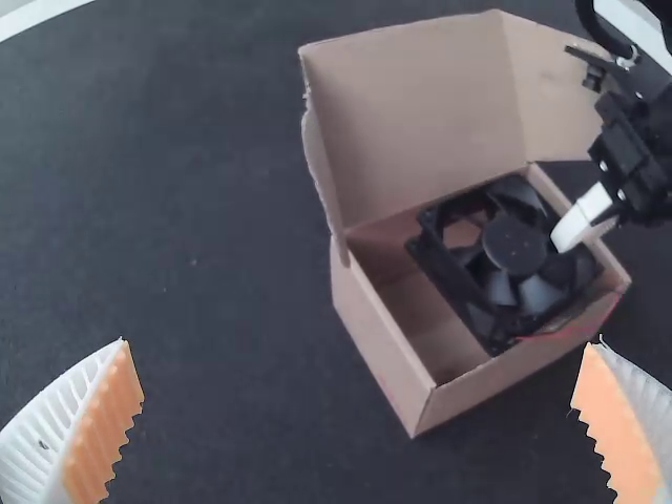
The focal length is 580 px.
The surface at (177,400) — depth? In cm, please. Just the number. 40.0
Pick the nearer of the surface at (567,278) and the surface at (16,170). surface at (567,278)
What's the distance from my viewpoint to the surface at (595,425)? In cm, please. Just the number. 11.3
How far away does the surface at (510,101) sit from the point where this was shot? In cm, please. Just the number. 39.8
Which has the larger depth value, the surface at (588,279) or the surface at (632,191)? surface at (588,279)
